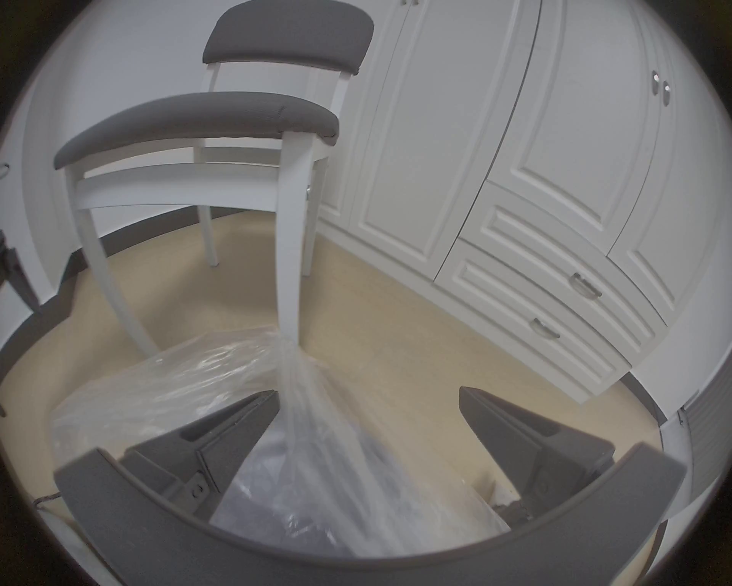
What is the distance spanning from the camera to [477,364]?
53.8 cm

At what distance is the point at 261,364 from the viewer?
38.6cm

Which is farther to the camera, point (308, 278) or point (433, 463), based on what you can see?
point (308, 278)

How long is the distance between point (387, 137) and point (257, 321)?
66.9 cm

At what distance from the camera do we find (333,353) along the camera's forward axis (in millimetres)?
462

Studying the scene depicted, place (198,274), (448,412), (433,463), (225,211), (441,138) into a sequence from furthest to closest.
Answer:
(225,211)
(198,274)
(441,138)
(448,412)
(433,463)

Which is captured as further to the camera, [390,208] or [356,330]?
[390,208]

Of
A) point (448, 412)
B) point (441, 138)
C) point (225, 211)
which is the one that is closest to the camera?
point (448, 412)

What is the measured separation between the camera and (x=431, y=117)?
43.4 cm

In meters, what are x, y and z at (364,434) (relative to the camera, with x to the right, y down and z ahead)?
(-0.004, 0.274, 0.337)

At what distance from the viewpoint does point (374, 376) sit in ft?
1.453

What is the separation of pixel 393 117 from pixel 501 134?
32.5 centimetres

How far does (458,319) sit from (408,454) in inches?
19.35

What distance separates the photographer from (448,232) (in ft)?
1.866

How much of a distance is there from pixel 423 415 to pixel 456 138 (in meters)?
0.708

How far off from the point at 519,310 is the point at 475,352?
19.2 centimetres

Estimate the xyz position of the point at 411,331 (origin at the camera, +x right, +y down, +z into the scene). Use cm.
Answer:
(13.5, 11.5, 58.2)

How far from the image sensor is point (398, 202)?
0.618 meters

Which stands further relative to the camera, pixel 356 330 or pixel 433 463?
pixel 356 330

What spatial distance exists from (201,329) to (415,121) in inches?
32.13

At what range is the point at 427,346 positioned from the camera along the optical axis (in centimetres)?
55.2

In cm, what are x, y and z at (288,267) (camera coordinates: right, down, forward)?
(-8.2, -2.7, 19.8)

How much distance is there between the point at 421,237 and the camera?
0.627 meters
